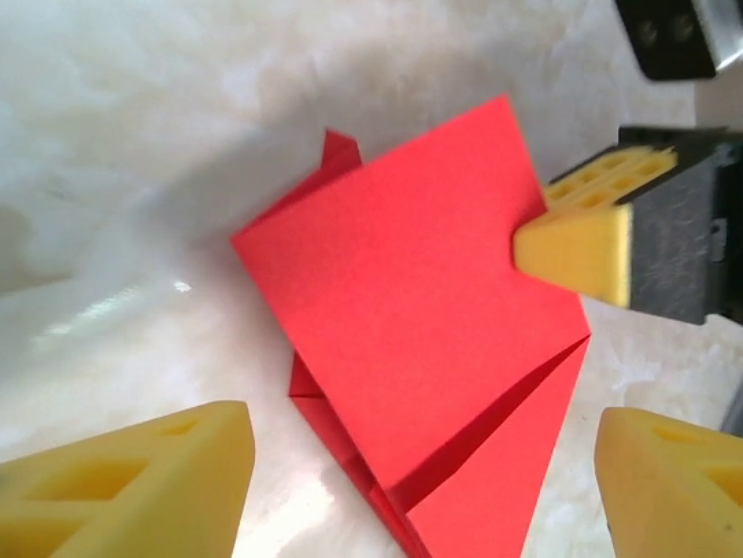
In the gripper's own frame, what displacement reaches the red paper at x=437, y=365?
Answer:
Right 0.004 m / down 0.042 m / forward 0.068 m
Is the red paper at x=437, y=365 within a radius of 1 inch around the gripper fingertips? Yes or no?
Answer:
No
